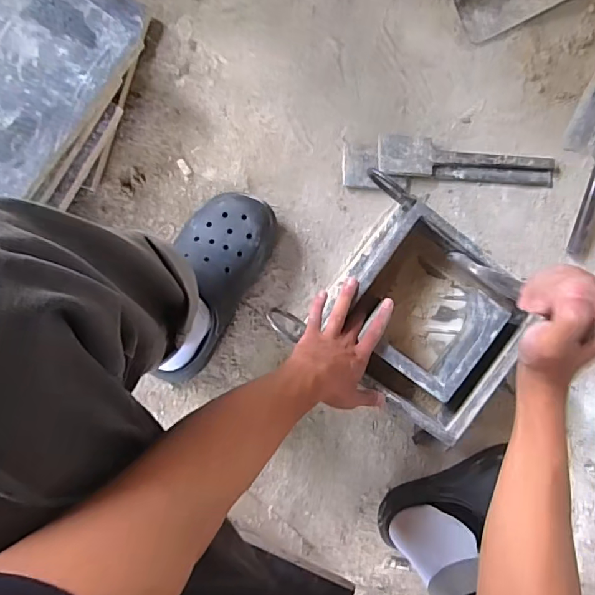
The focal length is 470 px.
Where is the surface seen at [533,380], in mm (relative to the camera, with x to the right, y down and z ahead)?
(193, 68, 354)

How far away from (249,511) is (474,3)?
31.99 inches

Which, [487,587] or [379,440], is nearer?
[487,587]

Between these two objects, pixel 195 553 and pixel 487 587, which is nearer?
pixel 195 553

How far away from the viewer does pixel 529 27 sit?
27.38 inches

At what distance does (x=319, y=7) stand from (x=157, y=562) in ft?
2.406

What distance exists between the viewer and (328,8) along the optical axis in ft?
2.319

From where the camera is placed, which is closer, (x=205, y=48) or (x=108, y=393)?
(x=108, y=393)

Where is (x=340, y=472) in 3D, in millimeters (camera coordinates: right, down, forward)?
(70, 272, 712)

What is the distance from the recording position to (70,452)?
238 millimetres

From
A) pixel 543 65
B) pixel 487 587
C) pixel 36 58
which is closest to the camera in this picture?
pixel 487 587

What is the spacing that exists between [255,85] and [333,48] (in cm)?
12.7

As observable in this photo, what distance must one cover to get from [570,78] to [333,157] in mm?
395

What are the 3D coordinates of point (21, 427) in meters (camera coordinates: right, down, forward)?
(-0.113, 0.055, 0.216)

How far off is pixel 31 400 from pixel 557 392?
33.8 cm

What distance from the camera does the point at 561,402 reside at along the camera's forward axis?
33.6 cm

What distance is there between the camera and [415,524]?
2.055ft

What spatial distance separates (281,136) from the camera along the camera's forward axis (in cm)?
70.4

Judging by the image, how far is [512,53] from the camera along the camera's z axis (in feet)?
2.291

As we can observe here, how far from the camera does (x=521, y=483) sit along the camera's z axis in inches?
13.85

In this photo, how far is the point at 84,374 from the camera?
23.9cm

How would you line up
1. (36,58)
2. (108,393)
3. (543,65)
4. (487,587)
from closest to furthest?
1. (108,393)
2. (487,587)
3. (36,58)
4. (543,65)

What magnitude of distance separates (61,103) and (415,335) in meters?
0.527
